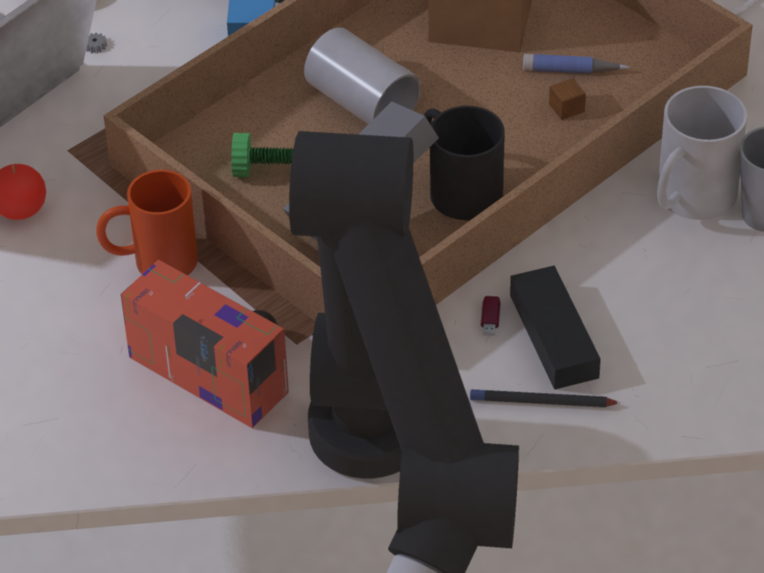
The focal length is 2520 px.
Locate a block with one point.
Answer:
[567, 98]

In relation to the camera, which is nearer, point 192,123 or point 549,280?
point 549,280

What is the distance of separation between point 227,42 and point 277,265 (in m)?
0.32

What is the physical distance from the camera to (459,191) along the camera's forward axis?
2652 mm

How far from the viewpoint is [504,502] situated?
211.6 centimetres

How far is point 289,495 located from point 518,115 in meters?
0.58

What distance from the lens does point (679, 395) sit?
8.248 ft

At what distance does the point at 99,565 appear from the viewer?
11.350ft

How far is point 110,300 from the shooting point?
8.586 ft

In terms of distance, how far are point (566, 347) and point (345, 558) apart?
1018 mm

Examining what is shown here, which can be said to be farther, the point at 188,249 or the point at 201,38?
the point at 201,38

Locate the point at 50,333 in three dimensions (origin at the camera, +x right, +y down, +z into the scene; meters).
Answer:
(-0.341, 0.048, 2.587)

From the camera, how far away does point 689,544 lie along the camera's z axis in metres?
3.47

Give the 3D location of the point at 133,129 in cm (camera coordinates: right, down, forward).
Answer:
(-26.5, -16.7, 268.3)

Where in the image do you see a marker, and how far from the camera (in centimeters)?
(567, 64), 282.6 centimeters

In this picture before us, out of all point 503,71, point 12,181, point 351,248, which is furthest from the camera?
point 503,71

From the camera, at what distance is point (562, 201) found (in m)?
2.68

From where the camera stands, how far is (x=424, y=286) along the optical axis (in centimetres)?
214.9

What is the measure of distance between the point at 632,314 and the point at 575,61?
369 mm
